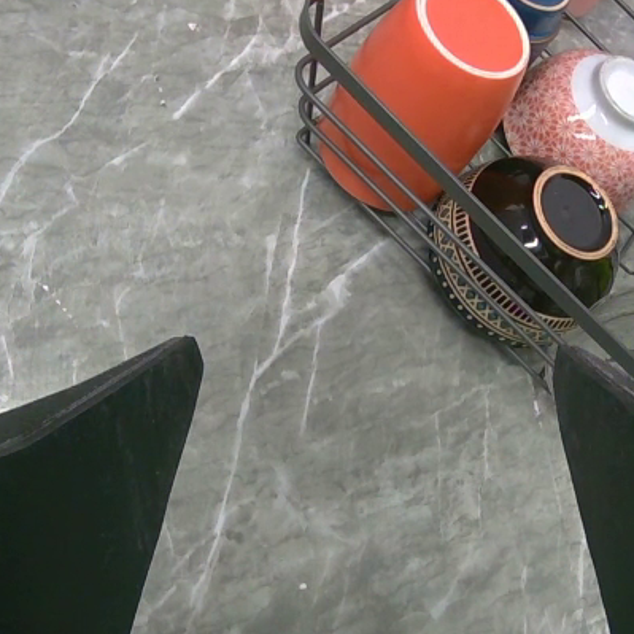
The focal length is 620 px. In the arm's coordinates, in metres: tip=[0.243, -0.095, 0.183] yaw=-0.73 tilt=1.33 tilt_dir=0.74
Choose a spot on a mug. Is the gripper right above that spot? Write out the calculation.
Mug: at (428, 72)
Where the gripper would land: (244, 455)
Error right in the image ≈ 0.038 m
Error up in the image ≈ 0.147 m
Image right, in the arm's axes = (cos(yaw), sin(yaw)) = (cos(-0.73), sin(-0.73)) = (0.745, -0.667)
Image up, in the arm's axes = (-sin(yaw), cos(yaw)) = (0.667, 0.745)
Move = error right × image right + error up × image up = 0.038 × (0.745, -0.667) + 0.147 × (0.667, 0.745) = (0.126, 0.084) m
Goal = tip + move = (0.243, -0.095) + (0.126, 0.084) = (0.369, -0.011) m
Distance to move = √(0.126² + 0.084²) = 0.151 m
Lined up (within 0.02 m)? 0.151 ≥ 0.02, so no
